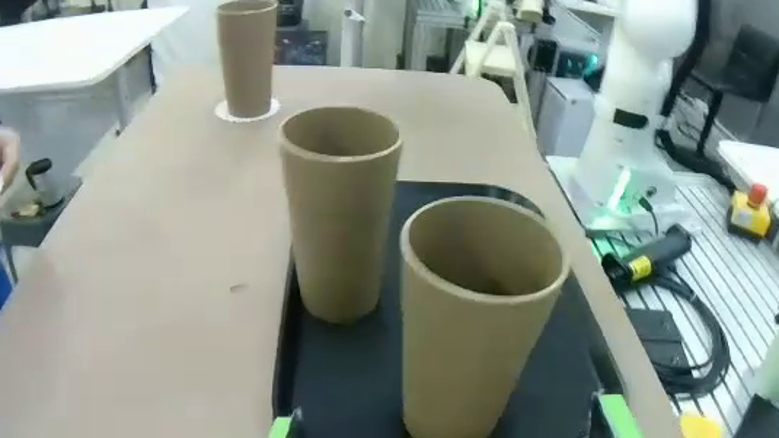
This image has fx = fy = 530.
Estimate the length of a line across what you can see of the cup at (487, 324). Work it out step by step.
Actual size ≈ 7.2 cm
Edges: (403, 325), (544, 324)
Size in the image = √((544 - 403)² + (325 - 324)²) = 141 px
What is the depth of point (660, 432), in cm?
36.1
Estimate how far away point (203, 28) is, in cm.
235.0
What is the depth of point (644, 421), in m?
0.369
